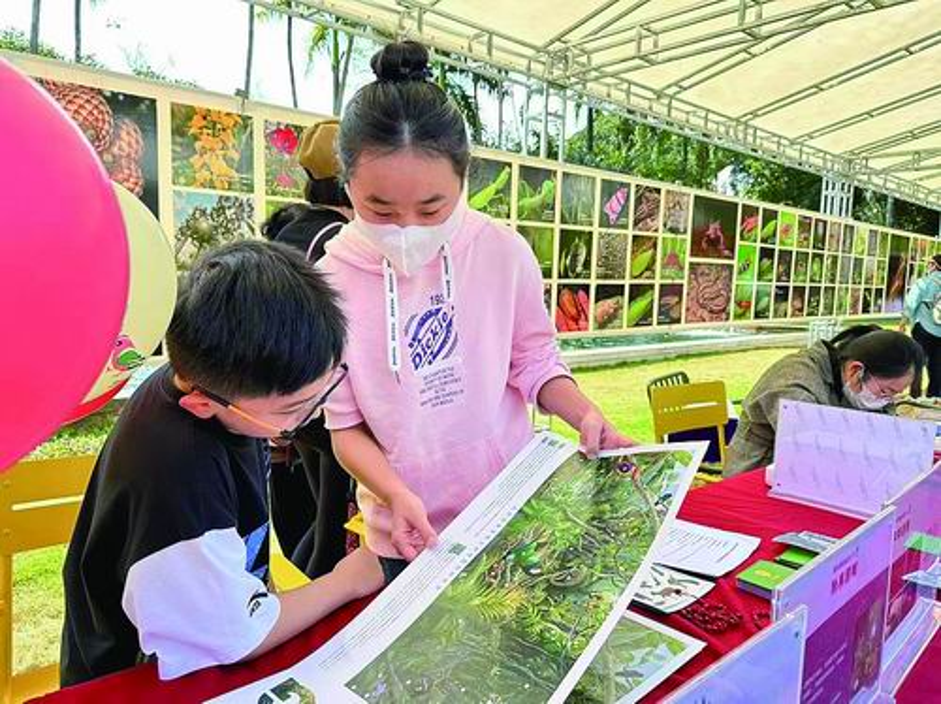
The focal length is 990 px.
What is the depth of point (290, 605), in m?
1.308
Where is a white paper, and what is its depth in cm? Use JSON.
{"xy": [704, 548], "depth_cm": 164.5}
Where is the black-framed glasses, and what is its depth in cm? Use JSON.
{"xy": [271, 426], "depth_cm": 126.6}
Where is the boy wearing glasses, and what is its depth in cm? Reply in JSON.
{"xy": [207, 479], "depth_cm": 119.8}
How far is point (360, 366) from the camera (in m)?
1.415
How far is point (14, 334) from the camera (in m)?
0.926
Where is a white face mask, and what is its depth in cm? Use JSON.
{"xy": [411, 240], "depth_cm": 139.7}
